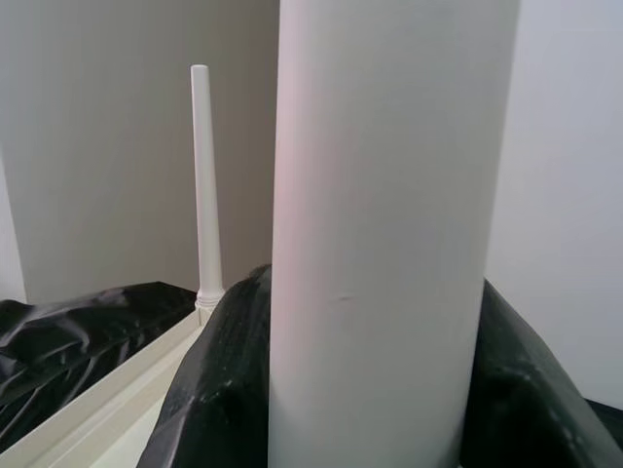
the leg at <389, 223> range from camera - 5.5 cm
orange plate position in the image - no orange plate visible
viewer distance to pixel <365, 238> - 5.5 cm
